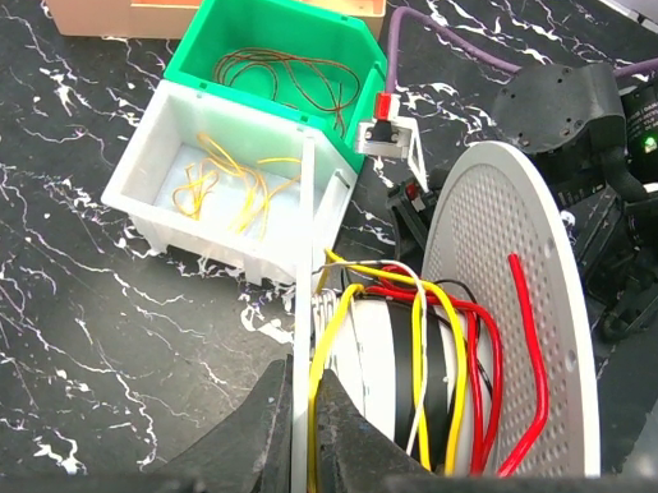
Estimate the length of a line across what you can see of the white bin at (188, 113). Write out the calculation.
Physical span ≈ 18.5 cm
Edges: (124, 152), (339, 224)
Apparent span = √((339 - 124)² + (224 - 152)²) = 227 px
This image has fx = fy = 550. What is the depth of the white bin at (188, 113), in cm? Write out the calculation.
Distance from the camera = focal length · physical span / apparent span = 550 · 18.5 / 227 = 44.8 cm
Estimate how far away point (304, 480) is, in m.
0.107
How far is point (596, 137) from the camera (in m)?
0.325
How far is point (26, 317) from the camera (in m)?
0.471
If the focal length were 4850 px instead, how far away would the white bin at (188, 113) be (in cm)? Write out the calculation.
Distance from the camera = focal length · physical span / apparent span = 4850 · 18.5 / 227 = 395.3 cm
